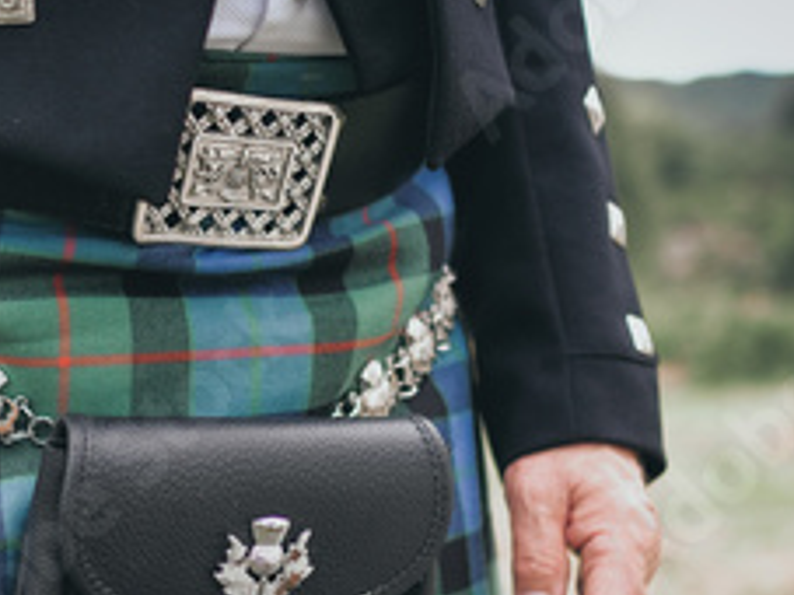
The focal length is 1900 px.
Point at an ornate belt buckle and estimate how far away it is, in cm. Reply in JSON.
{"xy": [246, 173], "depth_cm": 93.6}
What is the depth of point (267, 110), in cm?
93.1
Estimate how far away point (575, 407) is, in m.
1.095
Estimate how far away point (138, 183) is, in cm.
88.2
